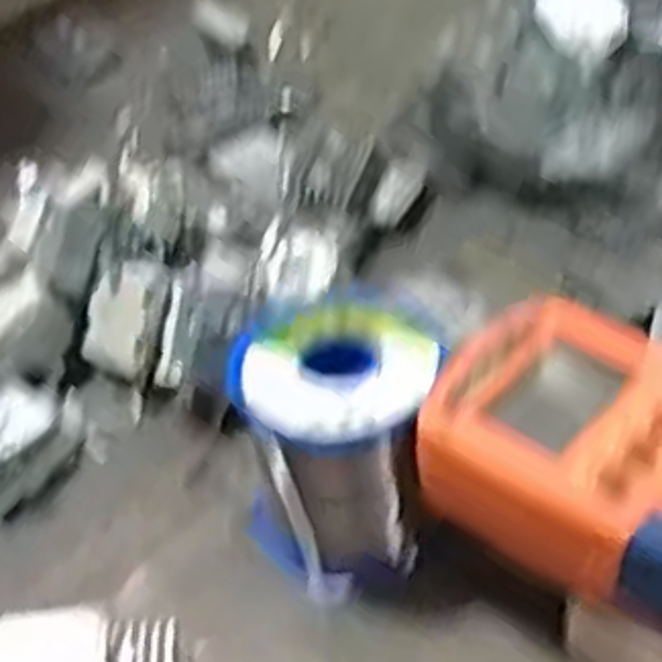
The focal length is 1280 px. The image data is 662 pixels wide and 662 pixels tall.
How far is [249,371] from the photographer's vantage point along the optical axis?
0.39 m

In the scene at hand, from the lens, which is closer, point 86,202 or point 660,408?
point 660,408

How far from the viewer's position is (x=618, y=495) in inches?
13.14

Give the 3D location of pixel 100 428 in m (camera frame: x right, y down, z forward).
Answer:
(-0.082, 0.035, 0.463)

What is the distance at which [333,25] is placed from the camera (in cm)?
61.6

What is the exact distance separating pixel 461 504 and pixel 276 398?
0.06m

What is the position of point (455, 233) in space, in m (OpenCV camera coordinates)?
(0.051, -0.040, 0.527)

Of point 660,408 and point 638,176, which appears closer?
point 660,408

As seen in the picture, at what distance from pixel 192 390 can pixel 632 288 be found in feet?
0.54

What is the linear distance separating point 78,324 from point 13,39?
251 mm

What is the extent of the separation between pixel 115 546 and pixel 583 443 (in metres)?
0.16

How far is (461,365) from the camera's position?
375 mm

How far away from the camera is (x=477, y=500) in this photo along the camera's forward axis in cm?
35.4

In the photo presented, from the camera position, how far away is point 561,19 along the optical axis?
60.4 centimetres

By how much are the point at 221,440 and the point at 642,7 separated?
302mm

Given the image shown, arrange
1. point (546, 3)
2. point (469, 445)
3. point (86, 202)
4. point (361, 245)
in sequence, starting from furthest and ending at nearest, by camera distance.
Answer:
point (546, 3)
point (361, 245)
point (86, 202)
point (469, 445)

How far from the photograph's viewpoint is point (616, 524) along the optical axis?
0.33m

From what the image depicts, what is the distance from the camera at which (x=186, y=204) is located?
52.0 centimetres

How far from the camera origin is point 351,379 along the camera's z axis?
386 mm

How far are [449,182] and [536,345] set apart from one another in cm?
18.1

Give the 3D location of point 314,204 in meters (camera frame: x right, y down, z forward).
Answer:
(-0.007, -0.051, 0.516)

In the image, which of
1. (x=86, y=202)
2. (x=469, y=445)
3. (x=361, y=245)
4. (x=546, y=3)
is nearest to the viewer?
(x=469, y=445)

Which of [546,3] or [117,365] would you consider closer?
[117,365]
